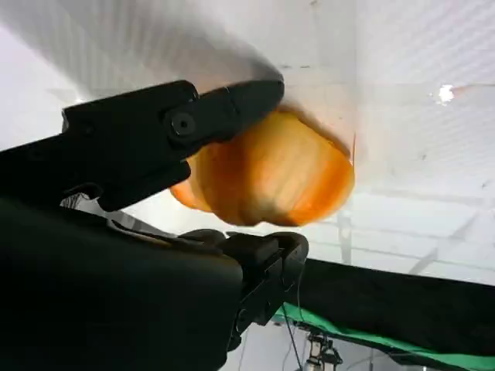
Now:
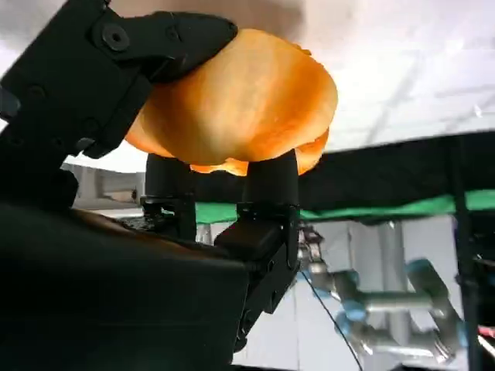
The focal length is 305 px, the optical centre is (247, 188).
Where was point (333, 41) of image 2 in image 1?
[396, 171]
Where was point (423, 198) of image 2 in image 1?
[470, 352]
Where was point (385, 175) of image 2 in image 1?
[426, 311]
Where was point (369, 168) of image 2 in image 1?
[409, 297]
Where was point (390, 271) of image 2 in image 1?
out of view
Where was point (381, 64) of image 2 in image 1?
[442, 203]
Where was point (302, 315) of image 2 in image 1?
out of view
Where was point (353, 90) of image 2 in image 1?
[407, 218]
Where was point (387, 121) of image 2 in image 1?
[437, 256]
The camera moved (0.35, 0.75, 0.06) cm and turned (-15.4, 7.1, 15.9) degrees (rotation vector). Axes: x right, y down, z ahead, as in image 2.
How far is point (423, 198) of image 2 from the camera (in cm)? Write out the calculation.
Same point in image 1: (470, 352)
Lens distortion: small
Corrected for the turn = (470, 352) rotated by (15.4, -7.1, -15.9) degrees = (424, 200)
Shift in y = 200 − 198 = 2 px, too small to triangulate
Estimated depth ≈ 72.1 cm
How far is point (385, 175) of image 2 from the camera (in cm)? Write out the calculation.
Same point in image 1: (426, 311)
Lens distortion: small
Corrected for the turn = (426, 311) rotated by (15.4, -7.1, -15.9) degrees = (385, 177)
Shift in y = 177 − 175 = 2 px, too small to triangulate
Estimated depth ≈ 74.4 cm
